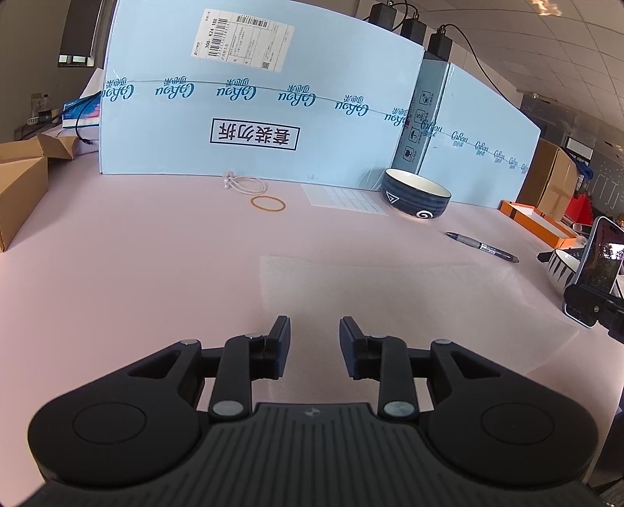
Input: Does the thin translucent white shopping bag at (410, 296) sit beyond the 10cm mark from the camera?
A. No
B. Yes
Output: B
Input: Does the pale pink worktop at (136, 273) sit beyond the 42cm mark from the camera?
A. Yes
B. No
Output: B
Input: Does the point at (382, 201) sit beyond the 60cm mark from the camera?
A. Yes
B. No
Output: B
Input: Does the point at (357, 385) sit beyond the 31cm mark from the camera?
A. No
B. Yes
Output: A
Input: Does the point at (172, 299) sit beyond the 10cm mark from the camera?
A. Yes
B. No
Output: A
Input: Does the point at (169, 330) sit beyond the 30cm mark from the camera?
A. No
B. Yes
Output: A
